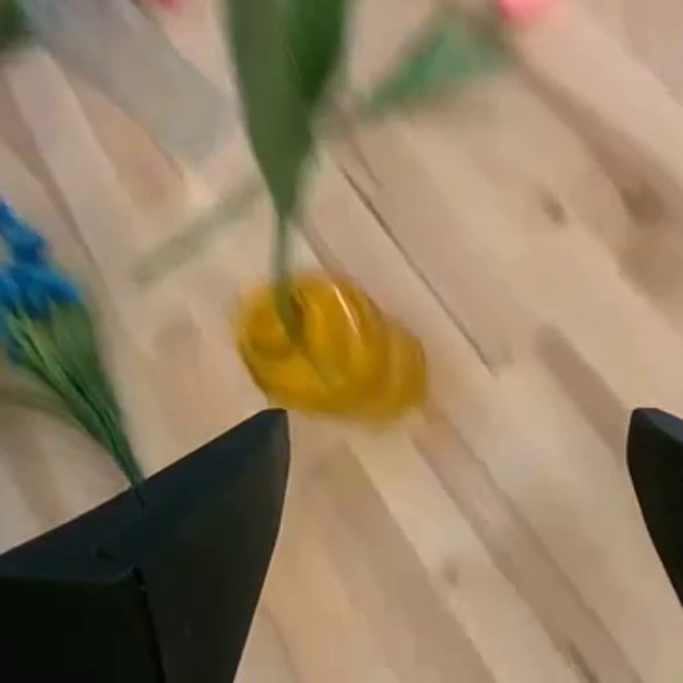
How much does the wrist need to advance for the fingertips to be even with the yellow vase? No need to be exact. 142mm
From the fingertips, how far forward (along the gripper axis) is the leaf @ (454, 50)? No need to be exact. 328mm
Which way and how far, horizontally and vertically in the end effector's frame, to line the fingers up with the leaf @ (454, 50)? 14mm right, 88mm up
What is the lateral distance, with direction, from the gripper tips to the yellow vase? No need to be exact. 39mm left
